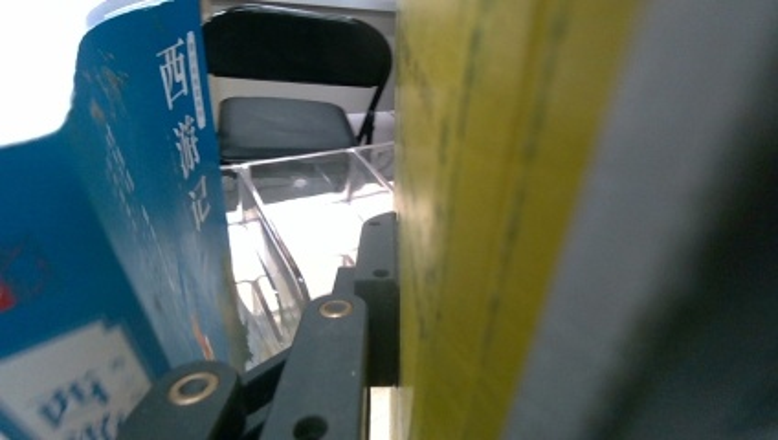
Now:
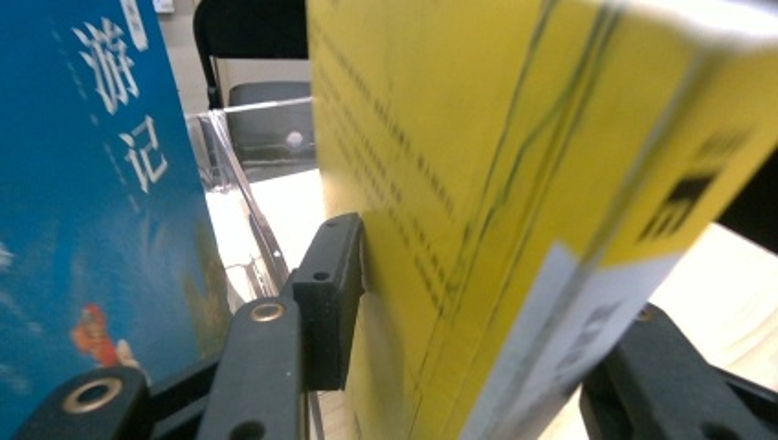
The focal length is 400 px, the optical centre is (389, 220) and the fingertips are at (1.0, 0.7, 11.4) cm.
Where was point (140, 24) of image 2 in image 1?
[202, 111]
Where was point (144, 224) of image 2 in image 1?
[198, 253]
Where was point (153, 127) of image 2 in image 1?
[204, 182]
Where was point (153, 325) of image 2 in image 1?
[209, 326]
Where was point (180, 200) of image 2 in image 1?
[215, 233]
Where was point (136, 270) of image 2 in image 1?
[199, 287]
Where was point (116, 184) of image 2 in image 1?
[188, 228]
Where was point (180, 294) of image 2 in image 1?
[216, 304]
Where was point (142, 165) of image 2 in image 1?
[197, 211]
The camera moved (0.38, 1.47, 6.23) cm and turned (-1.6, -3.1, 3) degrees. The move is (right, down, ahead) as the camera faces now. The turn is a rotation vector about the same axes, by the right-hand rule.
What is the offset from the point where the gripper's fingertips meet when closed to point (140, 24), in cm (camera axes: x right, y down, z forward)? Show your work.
Match in image 1: (202, 111)
Lens distortion: small
Corrected for the turn = (202, 111) rotated by (1.6, 3.1, -3) degrees = (221, 111)
Disparity in y = 111 - 24 = 87 px
Pixels from centre = 111 - 220 = -109 px
Depth = (focal length * move down - pixels from centre * move ahead) / disparity = (400 * 1.47 - (-109) * 6.23) / 87 = (588 - (-679.07)) / 87 = 1267.07 / 87 = 14.6 cm
Right of the camera = (x - centre x) * depth / focal length = (140 - 389) * 14.6 / 400 = -9.1 cm
Down from the camera = (y - centre y) * depth / focal length = (24 - 220) * 14.6 / 400 = -7.2 cm
From the fingertips = (right, down, depth) - fingertips = (-9.1, -7.2, 14.6) - (1.0, 0.7, 11.4) = (-10.1, -7.9, 3.2) cm
Between the fingers? no
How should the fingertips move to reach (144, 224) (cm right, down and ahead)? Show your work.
Match in image 1: (198, 253)
Lens distortion: small
Corrected for the turn = (198, 253) rotated by (1.6, 3.1, -3) degrees = (226, 250)
Disparity in x = 226 - 144 = 82 px
Pixels from centre = 226 - 389 = -163 px
Depth = (focal length * move right - pixels from centre * move ahead) / disparity = (400 * 0.38 - (-163) * 6.23) / 82 = (152 - (-1015.49)) / 82 = 1167.49 / 82 = 14.2 cm
Right of the camera ≈ -8.8 cm
Down from the camera ≈ 0.2 cm
From the fingertips = (right, down, depth) - fingertips = (-8.8, 0.2, 14.2) - (1.0, 0.7, 11.4) = (-9.8, -0.5, 2.8) cm
Between the fingers? no
